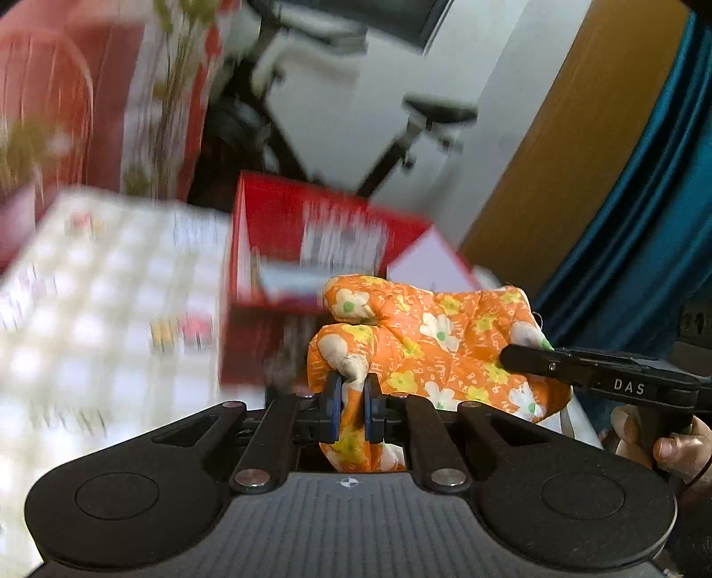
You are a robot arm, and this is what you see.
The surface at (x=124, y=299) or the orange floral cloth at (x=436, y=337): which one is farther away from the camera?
surface at (x=124, y=299)

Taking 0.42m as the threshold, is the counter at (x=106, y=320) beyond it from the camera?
No

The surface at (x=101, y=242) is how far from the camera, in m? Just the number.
0.373

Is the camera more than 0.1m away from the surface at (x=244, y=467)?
No

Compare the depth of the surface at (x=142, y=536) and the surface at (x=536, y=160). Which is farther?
surface at (x=536, y=160)

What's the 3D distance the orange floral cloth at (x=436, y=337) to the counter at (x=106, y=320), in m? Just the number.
0.341

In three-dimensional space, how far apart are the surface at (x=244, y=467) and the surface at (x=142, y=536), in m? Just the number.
0.029

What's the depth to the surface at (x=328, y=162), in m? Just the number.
1.319

